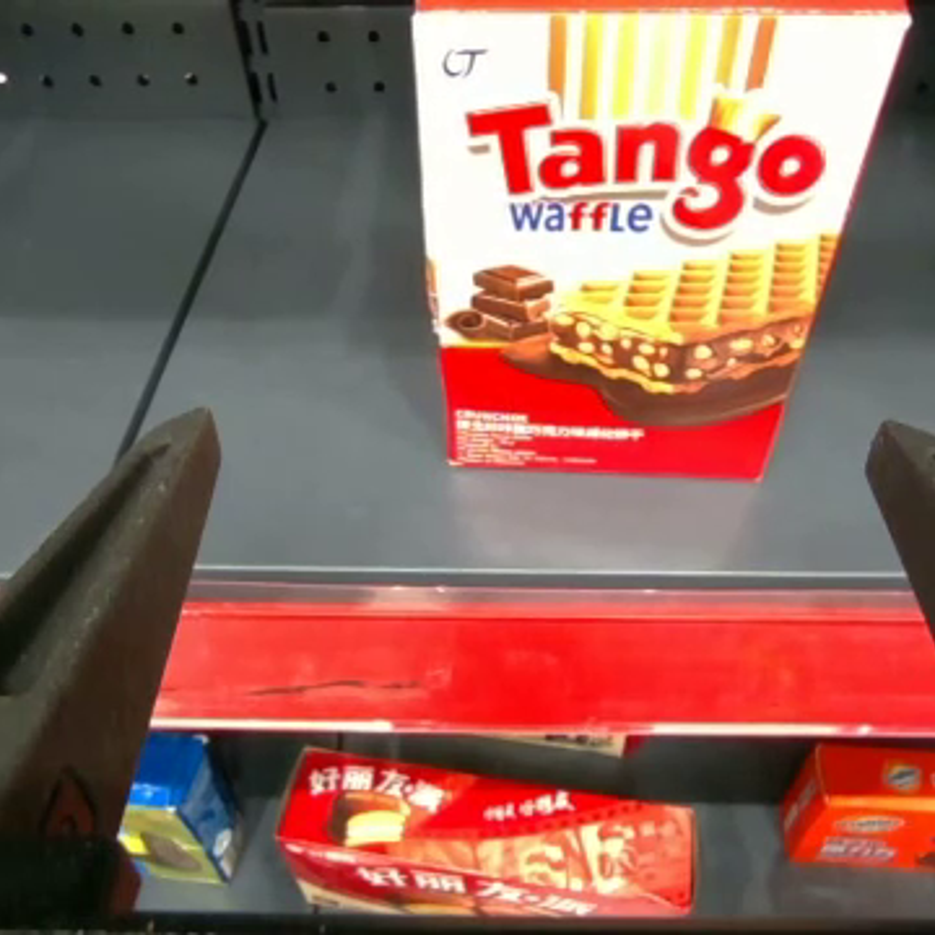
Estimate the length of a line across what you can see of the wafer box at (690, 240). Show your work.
Actual size ≈ 9.7 cm
Edges: (427, 240), (840, 240)
Apparent size = 840 − 427 = 413 px
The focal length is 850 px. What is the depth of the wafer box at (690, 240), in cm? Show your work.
Depth = focal length × actual size ÷ apparent size = 850 × 9.7 ÷ 413 = 20.0 cm
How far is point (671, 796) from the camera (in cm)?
59.7
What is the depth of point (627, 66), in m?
0.170
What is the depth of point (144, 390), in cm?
29.1
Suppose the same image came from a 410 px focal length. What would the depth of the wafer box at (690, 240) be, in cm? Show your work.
Depth = focal length × actual size ÷ apparent size = 410 × 9.7 ÷ 413 = 9.6 cm
